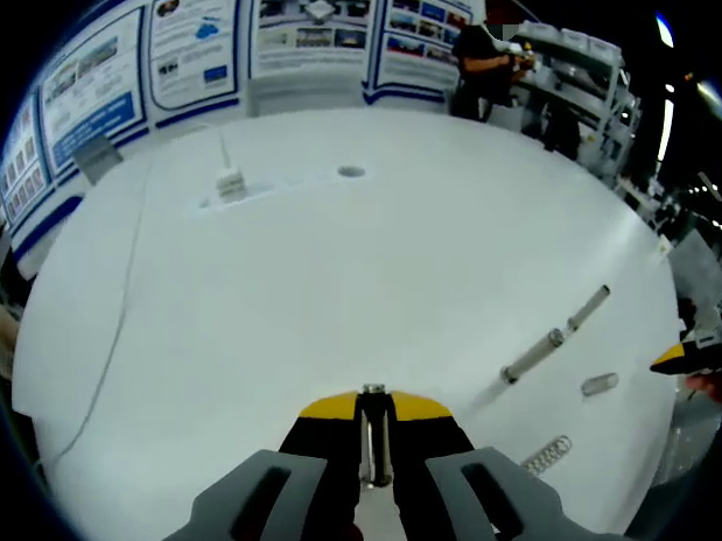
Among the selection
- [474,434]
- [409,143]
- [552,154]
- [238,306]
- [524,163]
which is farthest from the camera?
[552,154]

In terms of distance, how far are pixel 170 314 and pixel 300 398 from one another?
13.3 centimetres

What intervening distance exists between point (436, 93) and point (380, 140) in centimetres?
212.8

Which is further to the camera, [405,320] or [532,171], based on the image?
[532,171]

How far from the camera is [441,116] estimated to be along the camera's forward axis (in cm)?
89.7

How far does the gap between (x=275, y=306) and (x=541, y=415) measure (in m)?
0.223

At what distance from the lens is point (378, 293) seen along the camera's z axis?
0.196 m

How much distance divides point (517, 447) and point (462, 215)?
0.266 m

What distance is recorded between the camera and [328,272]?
0.207m

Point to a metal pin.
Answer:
[374,450]

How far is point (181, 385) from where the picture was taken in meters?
0.125

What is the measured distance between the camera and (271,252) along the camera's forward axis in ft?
0.721

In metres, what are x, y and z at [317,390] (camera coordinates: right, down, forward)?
(-0.027, 0.074, 0.139)

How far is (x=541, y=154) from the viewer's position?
0.795 metres

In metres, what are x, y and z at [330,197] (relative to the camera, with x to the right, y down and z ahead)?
(-0.037, -0.089, 0.293)

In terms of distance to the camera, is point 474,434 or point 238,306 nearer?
point 474,434

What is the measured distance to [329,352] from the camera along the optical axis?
0.158 metres

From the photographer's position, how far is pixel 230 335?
0.519 ft
